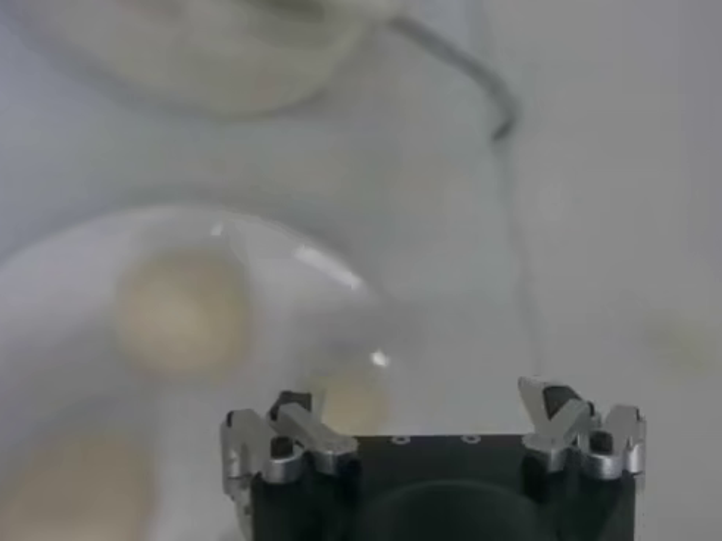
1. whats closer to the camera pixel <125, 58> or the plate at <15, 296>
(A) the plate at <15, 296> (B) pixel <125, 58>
A
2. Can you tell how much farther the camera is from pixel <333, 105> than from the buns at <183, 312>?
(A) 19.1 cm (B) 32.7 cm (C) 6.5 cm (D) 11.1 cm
D
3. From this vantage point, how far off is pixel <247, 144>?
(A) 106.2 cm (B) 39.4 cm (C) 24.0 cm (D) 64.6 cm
B
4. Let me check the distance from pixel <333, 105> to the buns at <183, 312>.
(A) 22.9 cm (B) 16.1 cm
A
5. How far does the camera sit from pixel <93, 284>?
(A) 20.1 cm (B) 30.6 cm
B
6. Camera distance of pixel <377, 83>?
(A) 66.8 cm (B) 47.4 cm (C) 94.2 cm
B
